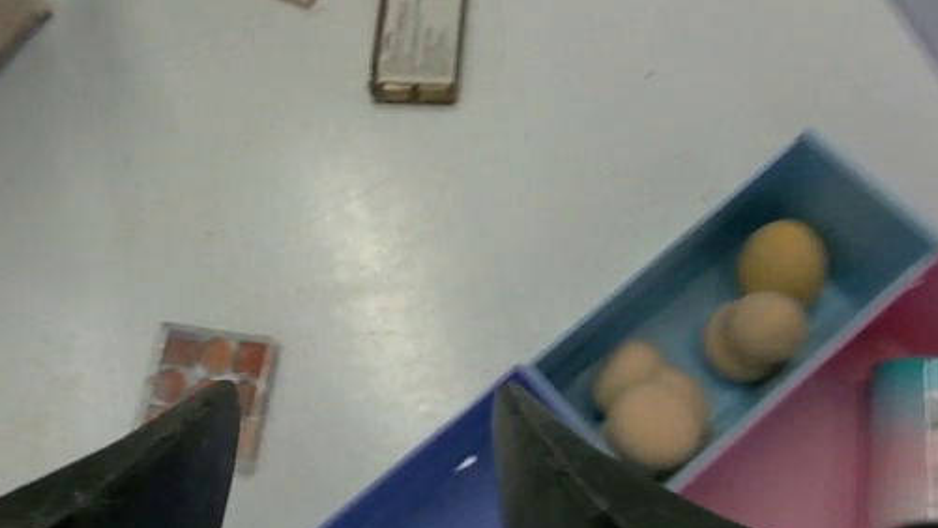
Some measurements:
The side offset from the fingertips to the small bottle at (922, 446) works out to 22.7 cm right.
